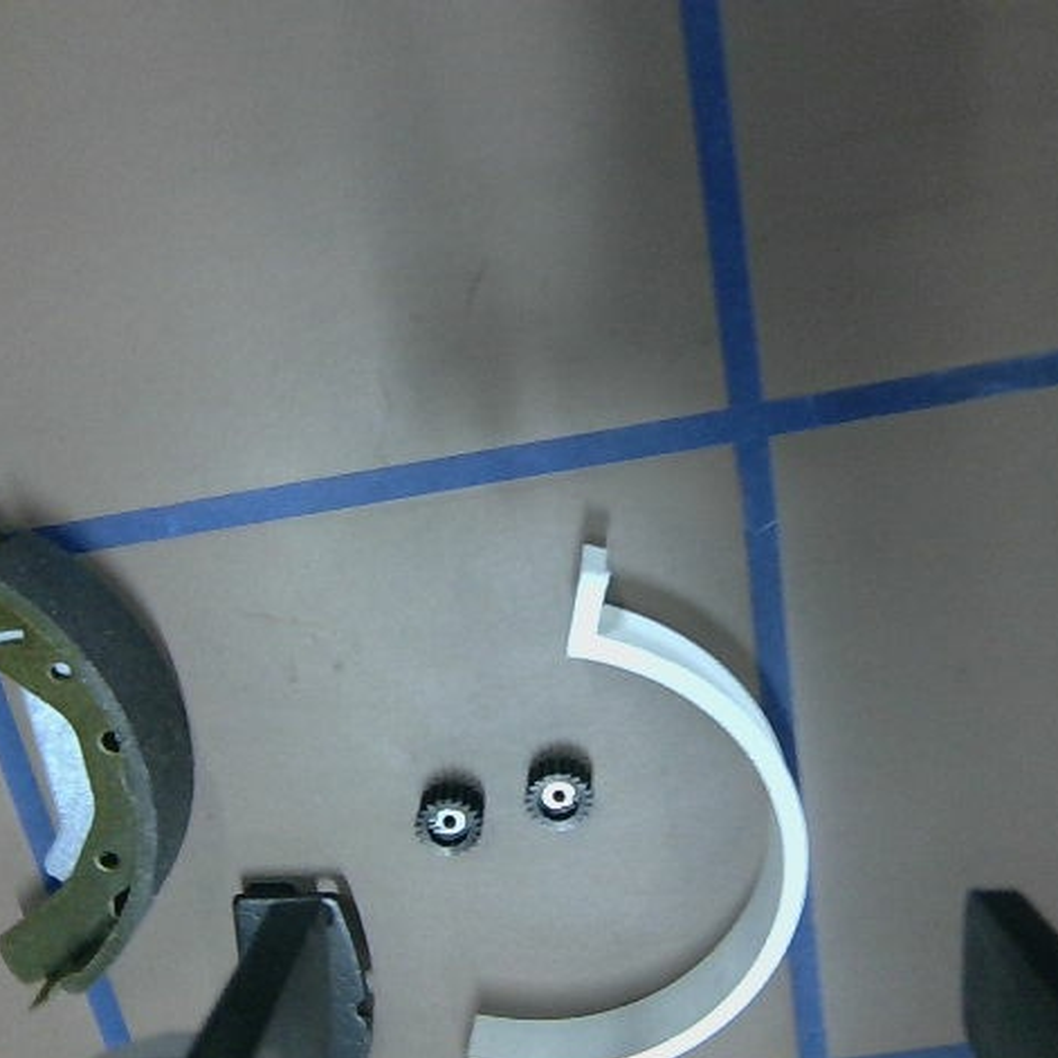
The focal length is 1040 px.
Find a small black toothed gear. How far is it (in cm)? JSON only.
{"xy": [560, 776], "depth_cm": 32.6}
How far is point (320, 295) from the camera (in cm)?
28.6
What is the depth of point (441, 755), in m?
0.331
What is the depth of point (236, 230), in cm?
28.1
